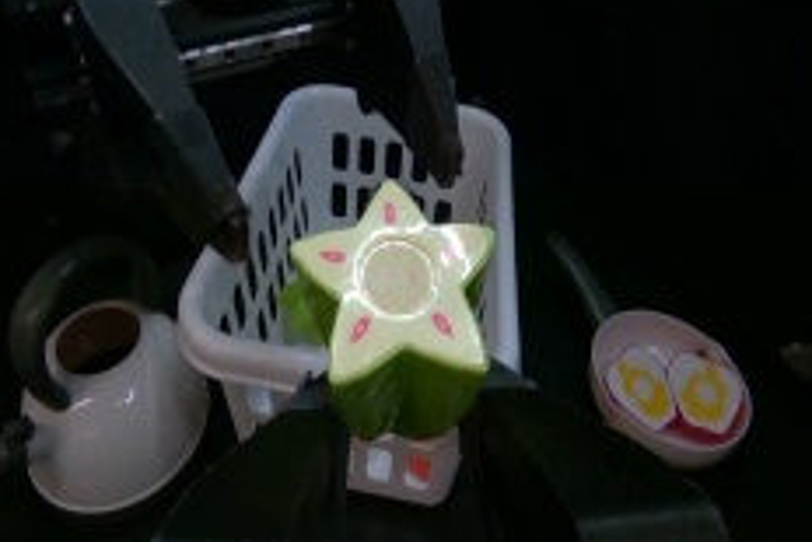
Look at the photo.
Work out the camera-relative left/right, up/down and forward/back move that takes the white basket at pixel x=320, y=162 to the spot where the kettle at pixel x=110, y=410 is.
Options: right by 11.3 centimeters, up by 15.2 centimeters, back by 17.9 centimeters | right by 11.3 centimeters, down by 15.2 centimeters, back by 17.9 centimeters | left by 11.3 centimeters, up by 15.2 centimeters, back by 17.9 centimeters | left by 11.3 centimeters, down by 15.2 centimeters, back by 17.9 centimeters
left by 11.3 centimeters, down by 15.2 centimeters, back by 17.9 centimeters
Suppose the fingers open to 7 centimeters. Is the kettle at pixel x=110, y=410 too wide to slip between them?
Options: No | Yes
Yes
